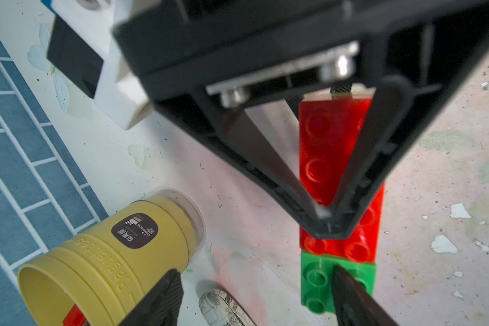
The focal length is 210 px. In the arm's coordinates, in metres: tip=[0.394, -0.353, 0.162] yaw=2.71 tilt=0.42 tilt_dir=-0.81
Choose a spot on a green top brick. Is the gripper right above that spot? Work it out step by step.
Green top brick: at (317, 278)
Spot straight below the gripper: (308, 157)
Error right in the image ≈ 0.027 m
Error up in the image ≈ -0.006 m
Image right, in the arm's axes = (cos(yaw), sin(yaw)) = (cos(2.71), sin(2.71)) = (-0.908, 0.418)
Image up, in the arm's axes = (-sin(yaw), cos(yaw)) = (-0.418, -0.908)
Move = error right * image right + error up * image up = 0.027 * (-0.908, 0.418) + (-0.006) * (-0.418, -0.908) = (-0.022, 0.017) m
Goal = tip + move = (0.394, -0.353) + (-0.022, 0.017) = (0.372, -0.336) m
Distance to move = sqrt((-0.022)^2 + 0.017^2) = 0.028 m
Lined up (within 0.02 m)? 0.028 >= 0.02, so no
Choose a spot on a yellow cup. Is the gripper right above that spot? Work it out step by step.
Yellow cup: at (108, 259)
Spot straight below the gripper: (308, 157)
Error right in the image ≈ -0.145 m
Error up in the image ≈ -0.061 m
Image right, in the arm's axes = (cos(yaw), sin(yaw)) = (cos(2.71), sin(2.71)) = (-0.908, 0.418)
Image up, in the arm's axes = (-sin(yaw), cos(yaw)) = (-0.418, -0.908)
Move = error right * image right + error up * image up = -0.145 * (-0.908, 0.418) + (-0.061) * (-0.418, -0.908) = (0.157, -0.005) m
Goal = tip + move = (0.394, -0.353) + (0.157, -0.005) = (0.551, -0.358) m
Distance to move = sqrt(0.157^2 + (-0.005)^2) = 0.157 m
Lined up (within 0.02 m)? 0.157 >= 0.02, so no
